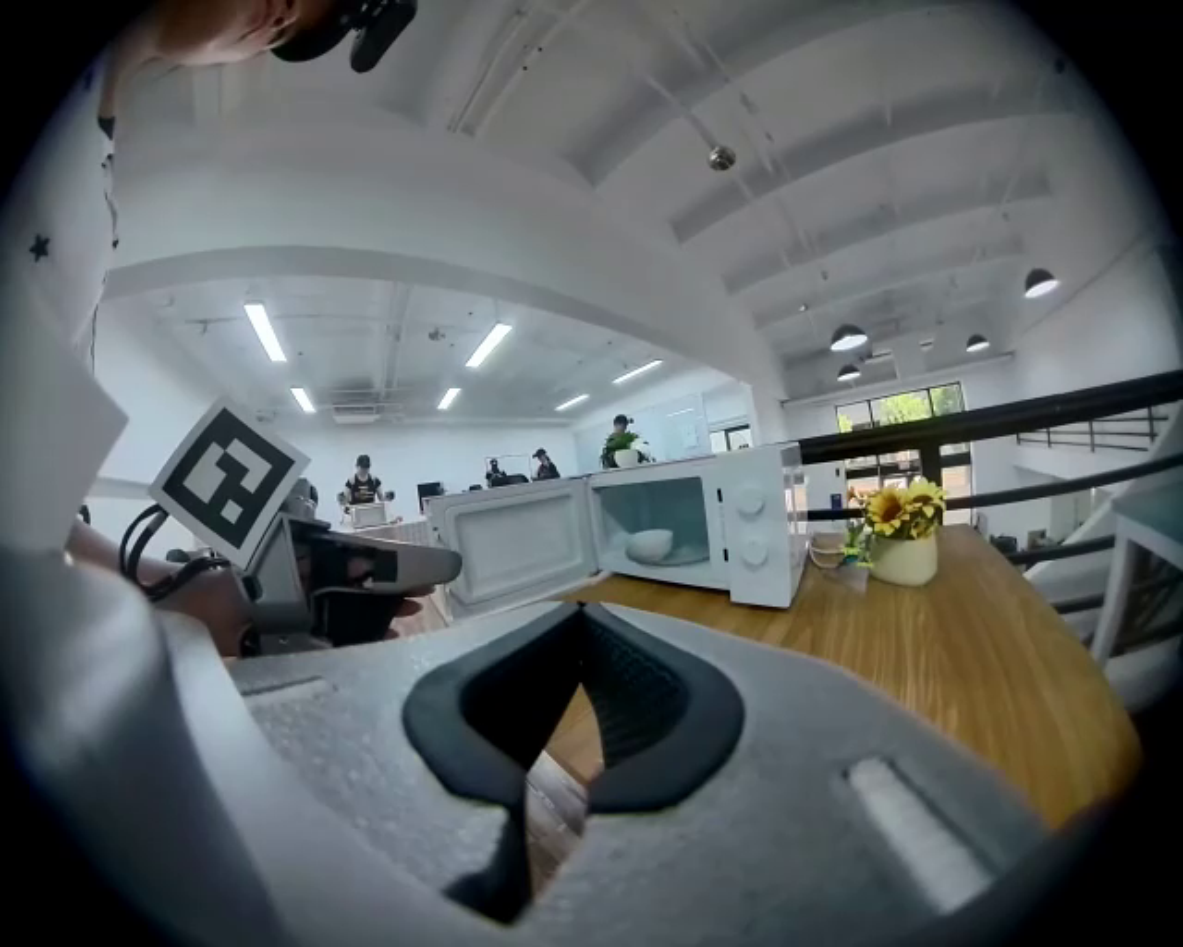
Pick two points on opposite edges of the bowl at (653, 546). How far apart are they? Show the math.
Physical size: about 10.2 cm
Opposite edges: (625, 546), (671, 546)
Size in the image = 671 - 625 = 46 px
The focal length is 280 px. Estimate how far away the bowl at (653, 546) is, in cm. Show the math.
Distance from the camera = focal length * physical size / size in the image = 280 * 10.2 / 46 = 62.1 cm
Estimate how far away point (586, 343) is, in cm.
448.9
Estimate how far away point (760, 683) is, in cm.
5.0
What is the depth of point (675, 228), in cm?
267.6
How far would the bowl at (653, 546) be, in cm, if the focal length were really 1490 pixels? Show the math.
Distance from the camera = focal length * physical size / size in the image = 1490 * 10.2 / 46 = 330.4 cm
